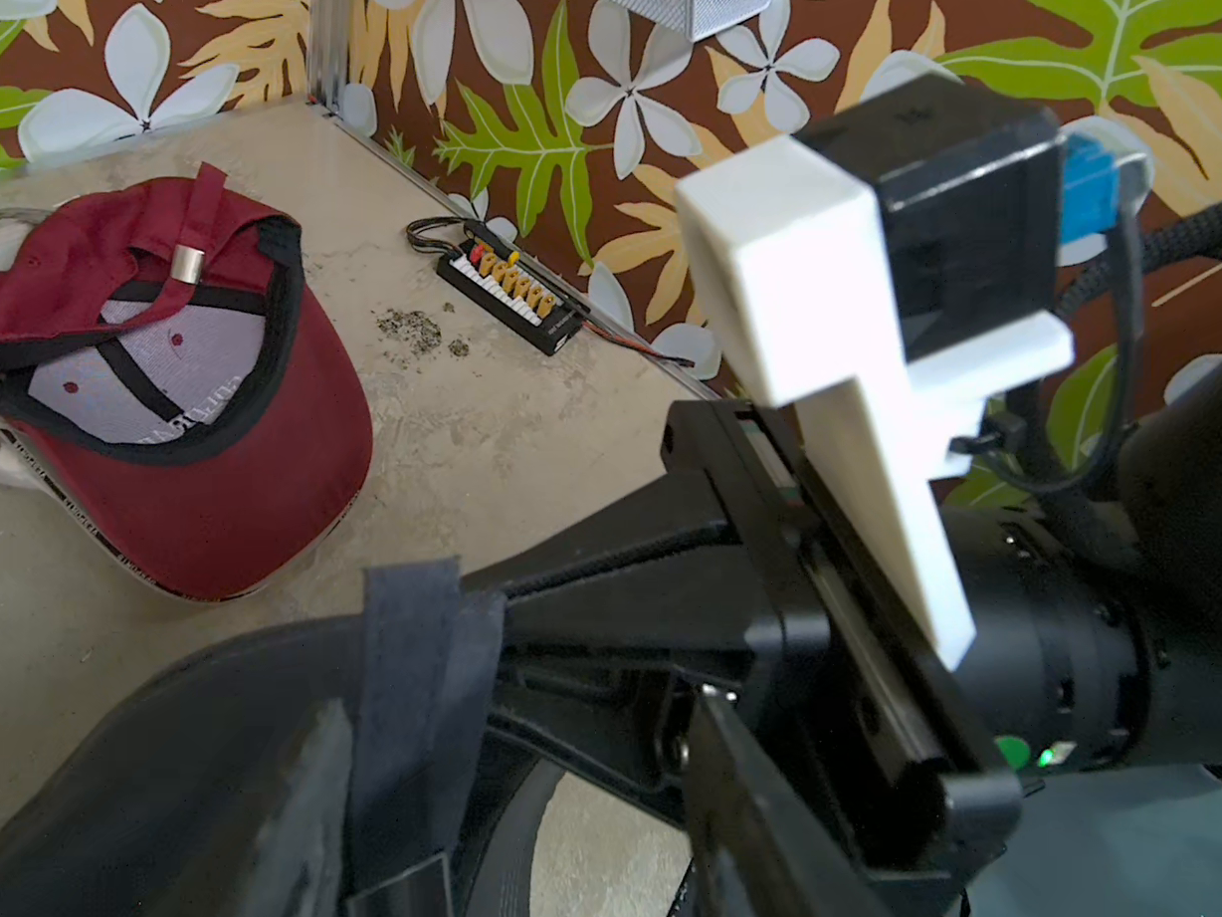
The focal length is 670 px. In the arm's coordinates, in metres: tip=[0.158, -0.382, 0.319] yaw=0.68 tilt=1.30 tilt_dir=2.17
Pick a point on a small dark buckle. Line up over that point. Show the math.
Small dark buckle: at (399, 907)
Spot straight below the gripper: (465, 823)
Offset right in the picture ≈ -0.010 m
Offset up in the picture ≈ -0.011 m
Picture right, in the arm's axes = (cos(yaw), sin(yaw)) = (cos(0.68), sin(0.68)) = (0.778, 0.629)
Picture up, in the arm's axes = (-sin(yaw), cos(yaw)) = (-0.629, 0.778)
Move = offset right × picture right + offset up × picture up = -0.010 × (0.778, 0.629) + (-0.011) × (-0.629, 0.778) = (-0.001, -0.015) m
New position = tip + move = (0.158, -0.382) + (-0.001, -0.015) = (0.157, -0.397) m
Distance to move = √((-0.001)² + (-0.015)²) = 0.015 m
Lined up before the move (within 0.02 m)? 0.015 < 0.02, so yes
